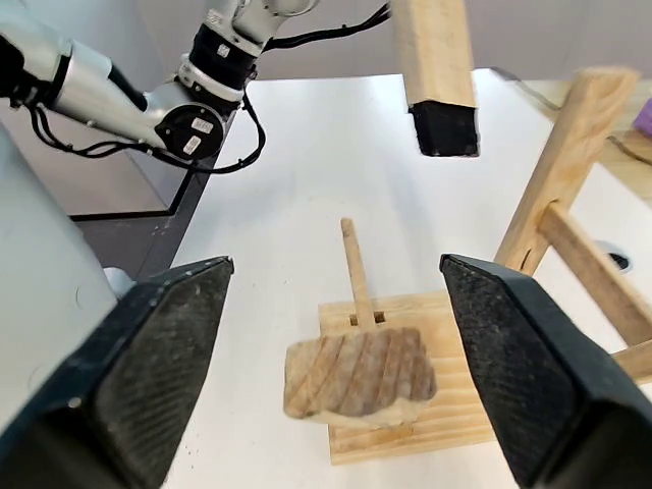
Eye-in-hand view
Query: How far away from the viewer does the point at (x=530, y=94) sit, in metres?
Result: 0.762 m
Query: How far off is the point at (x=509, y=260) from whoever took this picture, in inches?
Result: 9.7 in
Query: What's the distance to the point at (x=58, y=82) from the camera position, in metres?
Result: 0.264 m
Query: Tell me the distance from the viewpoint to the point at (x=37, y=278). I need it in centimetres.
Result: 24.2 cm
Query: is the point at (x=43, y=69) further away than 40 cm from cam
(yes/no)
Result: No
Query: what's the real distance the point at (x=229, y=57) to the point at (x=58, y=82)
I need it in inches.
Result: 5.9 in
